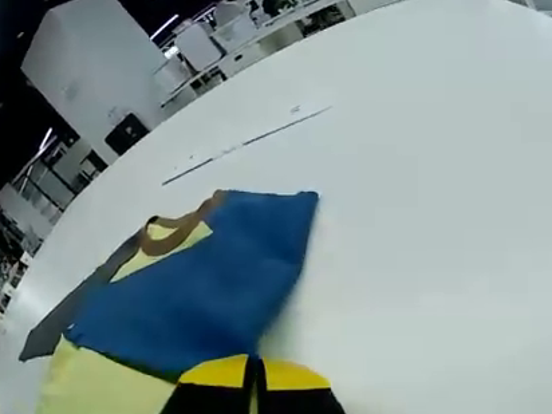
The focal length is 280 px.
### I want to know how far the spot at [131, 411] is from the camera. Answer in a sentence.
The spot at [131, 411] appears at a camera distance of 5.7 inches.

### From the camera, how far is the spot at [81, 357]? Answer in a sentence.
The spot at [81, 357] has a depth from the camera of 8.6 inches.

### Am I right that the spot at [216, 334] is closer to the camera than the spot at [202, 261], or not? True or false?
true

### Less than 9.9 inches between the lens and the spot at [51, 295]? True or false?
false

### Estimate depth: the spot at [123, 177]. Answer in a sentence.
From where the picture was taken, the spot at [123, 177] is about 31.9 inches away.

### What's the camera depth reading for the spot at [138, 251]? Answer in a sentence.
From the lens, the spot at [138, 251] is about 12.6 inches away.

